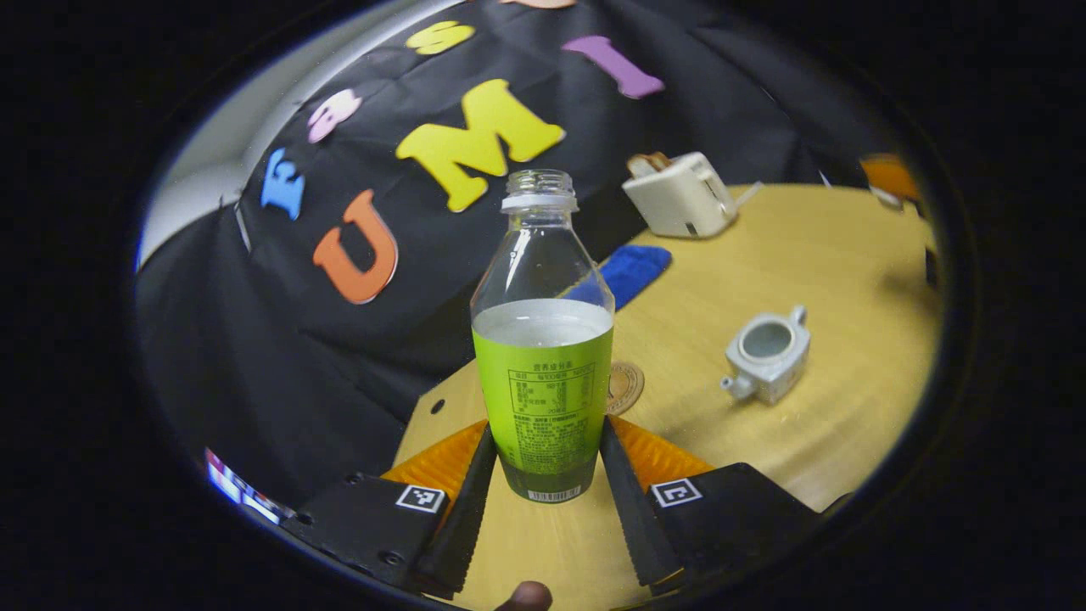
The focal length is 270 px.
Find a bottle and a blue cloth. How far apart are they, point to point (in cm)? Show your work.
Bottle: pixel (540, 299), depth: about 8.9 cm
Blue cloth: pixel (635, 266), depth: about 48.4 cm
Offset across the image: about 19.6 cm
Depth offset = 48.4 - 8.9 = 39.5 cm
Distance = sqrt(offset across the image^2 + depth offset^2) = sqrt(19.6^2 + 39.5^2) = 44.1 cm
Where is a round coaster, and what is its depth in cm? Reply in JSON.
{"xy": [628, 376], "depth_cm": 28.8}
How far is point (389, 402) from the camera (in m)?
0.752
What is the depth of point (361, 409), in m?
0.671
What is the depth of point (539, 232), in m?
0.093
